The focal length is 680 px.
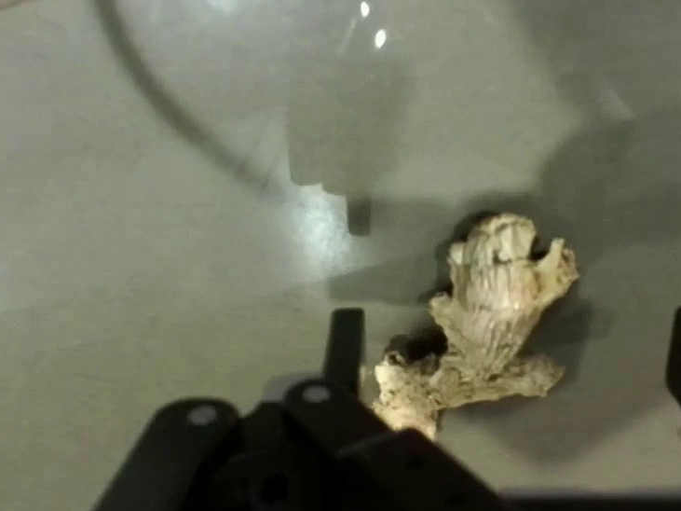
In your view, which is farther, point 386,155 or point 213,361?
point 213,361

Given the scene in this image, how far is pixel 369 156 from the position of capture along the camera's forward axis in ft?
0.616

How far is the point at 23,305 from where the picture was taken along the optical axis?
216 millimetres

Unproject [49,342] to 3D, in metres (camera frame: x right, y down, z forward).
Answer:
(-0.090, 0.027, 0.221)

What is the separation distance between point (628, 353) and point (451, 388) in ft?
0.195

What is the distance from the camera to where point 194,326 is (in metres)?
0.215

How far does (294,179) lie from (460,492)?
0.399 feet

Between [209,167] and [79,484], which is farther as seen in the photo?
[79,484]

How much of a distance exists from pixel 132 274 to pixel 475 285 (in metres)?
0.101

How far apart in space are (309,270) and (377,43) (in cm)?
6.8

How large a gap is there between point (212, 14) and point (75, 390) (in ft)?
0.422

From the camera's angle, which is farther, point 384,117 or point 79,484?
point 79,484

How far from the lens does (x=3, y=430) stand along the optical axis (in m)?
0.238

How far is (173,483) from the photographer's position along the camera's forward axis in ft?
0.315

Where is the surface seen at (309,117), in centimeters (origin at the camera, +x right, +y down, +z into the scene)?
(-0.8, -3.7, 18.4)

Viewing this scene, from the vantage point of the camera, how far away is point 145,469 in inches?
3.93

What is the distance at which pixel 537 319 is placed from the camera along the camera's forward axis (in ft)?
0.629

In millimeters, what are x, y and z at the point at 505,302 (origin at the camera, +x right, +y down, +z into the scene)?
(45, 13, 184)

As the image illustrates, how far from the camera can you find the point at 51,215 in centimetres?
20.2

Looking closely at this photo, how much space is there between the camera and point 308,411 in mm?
115

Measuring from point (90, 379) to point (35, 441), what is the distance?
0.115 feet
